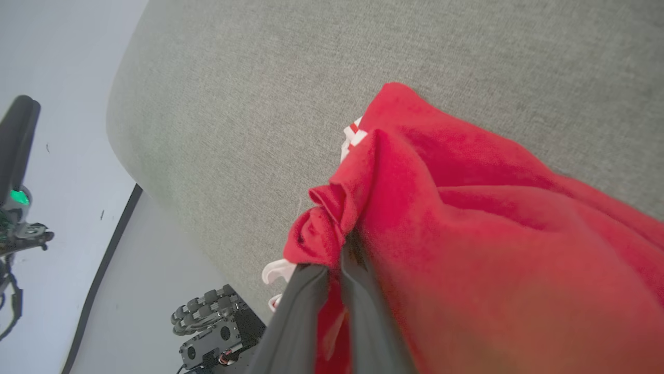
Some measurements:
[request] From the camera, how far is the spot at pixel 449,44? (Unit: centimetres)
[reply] 14.7 centimetres
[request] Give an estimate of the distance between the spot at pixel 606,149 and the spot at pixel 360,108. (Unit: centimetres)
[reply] 12.3 centimetres
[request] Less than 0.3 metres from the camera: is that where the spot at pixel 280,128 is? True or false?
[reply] True
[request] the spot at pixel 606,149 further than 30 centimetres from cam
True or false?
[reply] False
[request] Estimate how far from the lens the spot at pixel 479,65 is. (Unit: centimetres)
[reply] 13.8 centimetres
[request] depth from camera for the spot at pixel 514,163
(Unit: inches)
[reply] 4.7 inches
